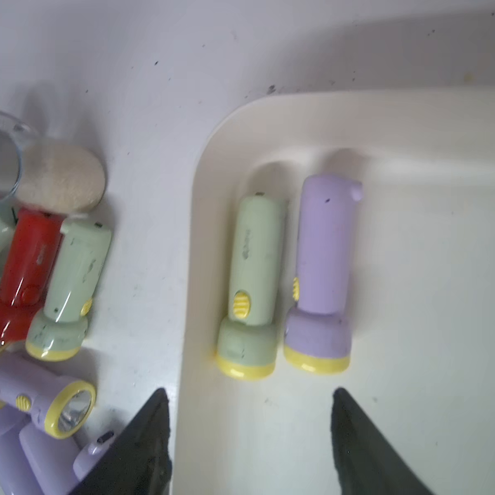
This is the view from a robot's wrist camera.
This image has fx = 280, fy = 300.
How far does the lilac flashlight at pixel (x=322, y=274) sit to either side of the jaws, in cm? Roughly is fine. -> 5 centimetres right to line up with the lilac flashlight at pixel (x=322, y=274).
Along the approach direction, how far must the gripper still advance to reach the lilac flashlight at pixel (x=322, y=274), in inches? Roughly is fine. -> Approx. 4 inches.
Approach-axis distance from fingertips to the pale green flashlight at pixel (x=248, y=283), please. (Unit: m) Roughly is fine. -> Close to 0.10 metres.
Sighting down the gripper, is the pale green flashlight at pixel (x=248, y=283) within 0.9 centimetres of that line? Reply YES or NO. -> NO
